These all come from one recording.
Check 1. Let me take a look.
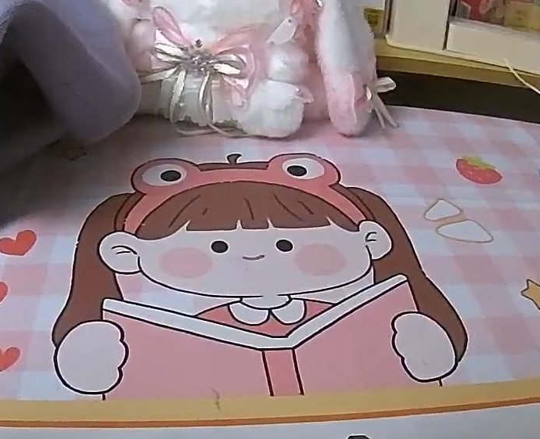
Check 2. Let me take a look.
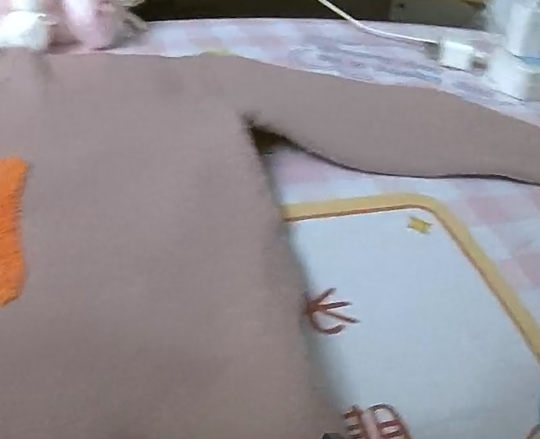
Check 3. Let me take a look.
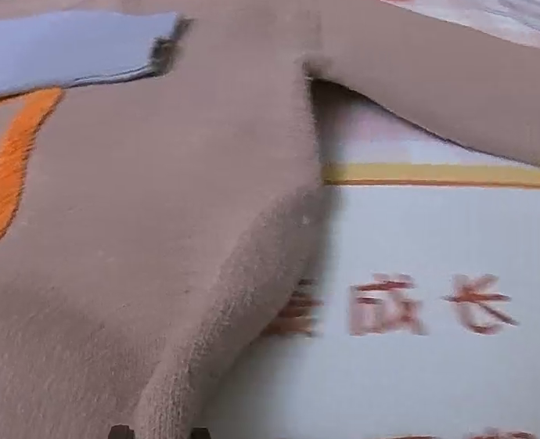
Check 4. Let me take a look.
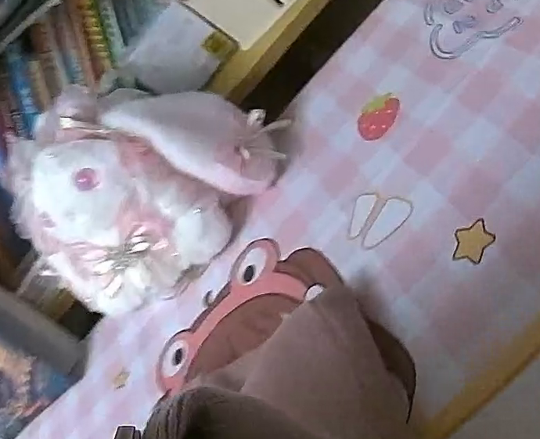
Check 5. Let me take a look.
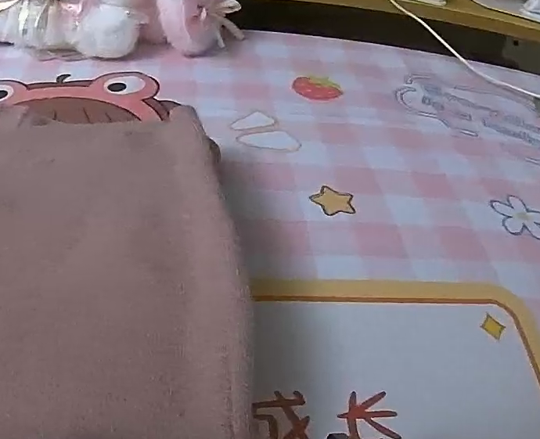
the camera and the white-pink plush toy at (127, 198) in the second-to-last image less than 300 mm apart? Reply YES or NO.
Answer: NO.
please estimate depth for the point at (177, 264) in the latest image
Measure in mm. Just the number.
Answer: 238
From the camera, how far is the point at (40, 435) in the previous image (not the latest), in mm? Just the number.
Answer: 551
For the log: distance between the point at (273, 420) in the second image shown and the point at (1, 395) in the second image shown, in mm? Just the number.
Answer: 101
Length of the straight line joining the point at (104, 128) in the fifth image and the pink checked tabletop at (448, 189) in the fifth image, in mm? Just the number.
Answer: 211
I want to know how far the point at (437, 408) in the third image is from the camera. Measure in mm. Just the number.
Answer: 177
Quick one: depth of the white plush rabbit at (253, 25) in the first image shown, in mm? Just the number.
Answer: 403
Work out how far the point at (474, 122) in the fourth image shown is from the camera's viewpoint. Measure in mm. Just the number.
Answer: 335
